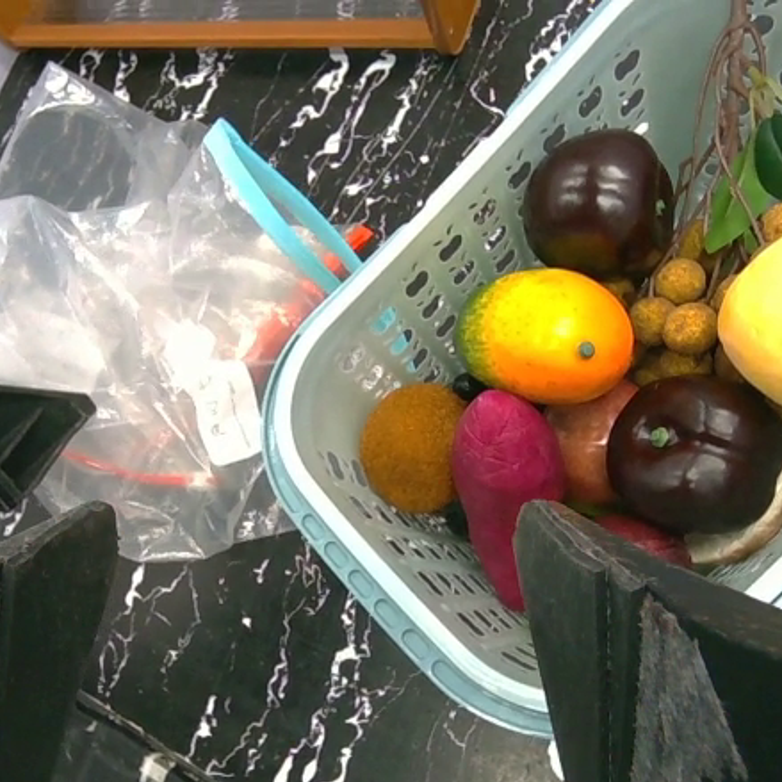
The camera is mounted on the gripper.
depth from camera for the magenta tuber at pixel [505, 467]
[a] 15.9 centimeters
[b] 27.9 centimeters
[b] 27.9 centimeters
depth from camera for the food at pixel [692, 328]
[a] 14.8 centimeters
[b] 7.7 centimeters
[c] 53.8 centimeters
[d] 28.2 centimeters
[d] 28.2 centimeters
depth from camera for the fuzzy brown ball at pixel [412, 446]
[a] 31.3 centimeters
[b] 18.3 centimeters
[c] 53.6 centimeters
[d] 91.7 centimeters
[a] 31.3 centimeters
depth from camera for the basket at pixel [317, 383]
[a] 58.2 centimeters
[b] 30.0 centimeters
[b] 30.0 centimeters
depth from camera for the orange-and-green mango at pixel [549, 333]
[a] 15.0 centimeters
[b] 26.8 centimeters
[b] 26.8 centimeters
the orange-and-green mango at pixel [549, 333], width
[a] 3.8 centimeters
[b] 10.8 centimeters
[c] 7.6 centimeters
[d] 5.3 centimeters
[c] 7.6 centimeters
